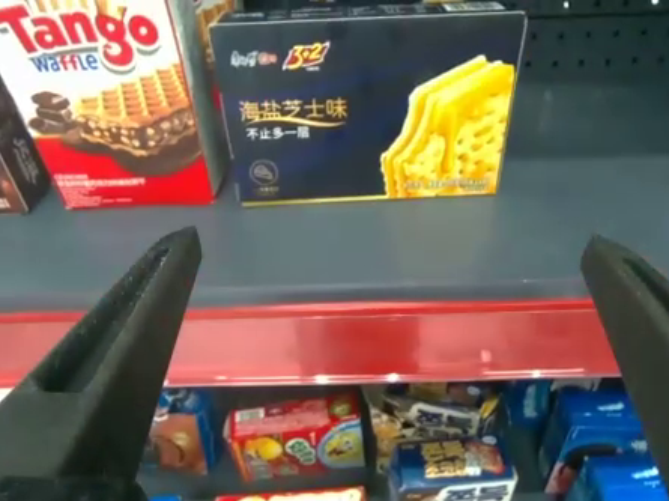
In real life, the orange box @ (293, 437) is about 5.5 inches long.
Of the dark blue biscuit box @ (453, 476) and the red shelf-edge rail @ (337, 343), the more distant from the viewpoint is the dark blue biscuit box.
